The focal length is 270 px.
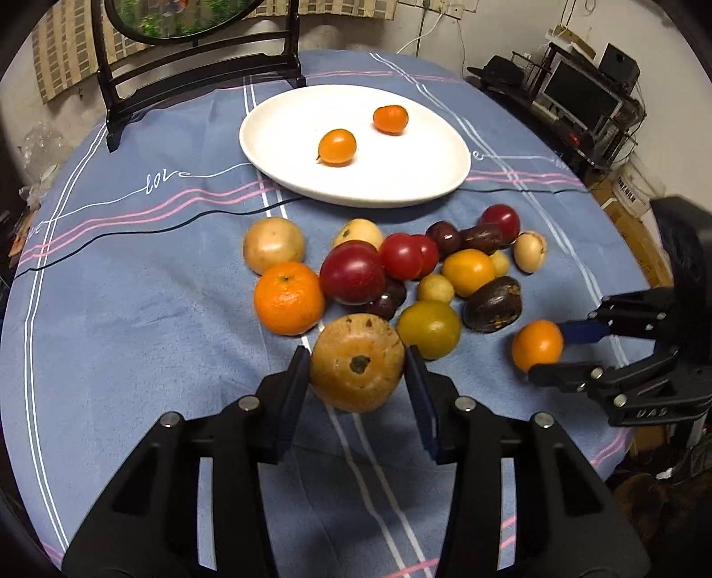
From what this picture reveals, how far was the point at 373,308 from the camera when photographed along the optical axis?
176 mm

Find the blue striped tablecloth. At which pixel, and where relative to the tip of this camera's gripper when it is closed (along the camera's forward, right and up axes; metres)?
(133, 311), offset (0.028, -0.172, 0.012)

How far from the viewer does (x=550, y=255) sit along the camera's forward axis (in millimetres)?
247

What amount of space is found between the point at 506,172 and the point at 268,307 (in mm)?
344

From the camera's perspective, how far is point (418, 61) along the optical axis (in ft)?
1.721

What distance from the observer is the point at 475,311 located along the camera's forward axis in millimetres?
175

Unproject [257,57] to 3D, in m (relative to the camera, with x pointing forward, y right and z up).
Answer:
(0.336, -0.173, 0.396)

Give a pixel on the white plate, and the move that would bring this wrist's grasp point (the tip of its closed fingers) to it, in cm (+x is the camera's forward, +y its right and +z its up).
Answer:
[276, 133], offset (14.1, -9.0, 20.6)

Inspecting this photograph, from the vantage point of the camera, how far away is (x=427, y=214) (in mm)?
247

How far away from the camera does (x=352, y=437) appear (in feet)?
0.470

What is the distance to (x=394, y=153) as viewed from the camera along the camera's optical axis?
287 millimetres

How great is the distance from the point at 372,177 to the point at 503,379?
217 millimetres

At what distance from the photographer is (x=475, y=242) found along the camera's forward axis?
0.668ft

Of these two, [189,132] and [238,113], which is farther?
[238,113]

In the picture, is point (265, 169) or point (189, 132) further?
point (189, 132)

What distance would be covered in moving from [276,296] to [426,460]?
0.446ft

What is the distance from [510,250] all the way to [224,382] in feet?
0.887

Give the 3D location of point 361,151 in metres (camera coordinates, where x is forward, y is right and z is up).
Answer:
(0.279, 0.007, 0.145)

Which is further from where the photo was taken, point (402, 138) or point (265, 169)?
point (402, 138)
